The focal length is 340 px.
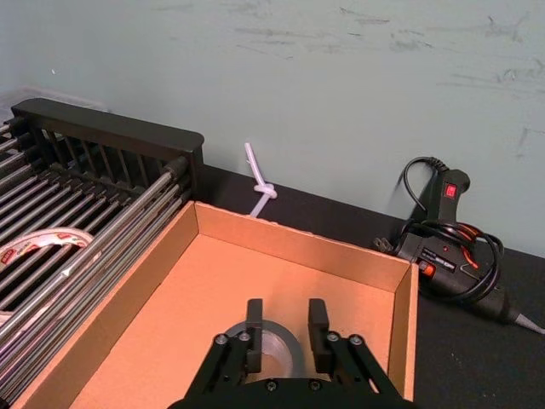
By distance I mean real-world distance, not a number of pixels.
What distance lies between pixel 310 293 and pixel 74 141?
0.282 metres

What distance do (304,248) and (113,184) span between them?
21.4 cm

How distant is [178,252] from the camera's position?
29.8 centimetres

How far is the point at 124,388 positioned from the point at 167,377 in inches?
1.07

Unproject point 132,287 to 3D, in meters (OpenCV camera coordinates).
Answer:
(-0.104, 0.057, 0.245)

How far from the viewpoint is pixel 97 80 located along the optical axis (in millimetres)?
421

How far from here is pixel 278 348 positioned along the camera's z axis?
0.750 feet

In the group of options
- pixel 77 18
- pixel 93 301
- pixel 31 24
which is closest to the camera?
pixel 93 301

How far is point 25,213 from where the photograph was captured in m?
0.331

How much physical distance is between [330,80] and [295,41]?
46 mm

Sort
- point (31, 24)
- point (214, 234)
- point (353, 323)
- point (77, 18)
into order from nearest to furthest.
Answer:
point (353, 323) → point (214, 234) → point (77, 18) → point (31, 24)

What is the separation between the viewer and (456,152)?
0.300 meters

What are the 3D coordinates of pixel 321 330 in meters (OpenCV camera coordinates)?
(0.023, 0.059, 0.165)

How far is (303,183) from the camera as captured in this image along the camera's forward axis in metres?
0.387

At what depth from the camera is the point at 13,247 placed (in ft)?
0.907

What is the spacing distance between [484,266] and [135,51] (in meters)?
0.407

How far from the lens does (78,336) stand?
20.4cm

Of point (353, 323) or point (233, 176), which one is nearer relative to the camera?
point (353, 323)

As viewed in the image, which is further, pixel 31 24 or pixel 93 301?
pixel 31 24

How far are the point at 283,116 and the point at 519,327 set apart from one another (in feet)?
0.906

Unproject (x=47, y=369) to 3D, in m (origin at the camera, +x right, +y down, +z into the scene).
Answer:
(-0.129, 0.091, 0.189)

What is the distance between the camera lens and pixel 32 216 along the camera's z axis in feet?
1.061

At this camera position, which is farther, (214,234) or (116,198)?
(116,198)
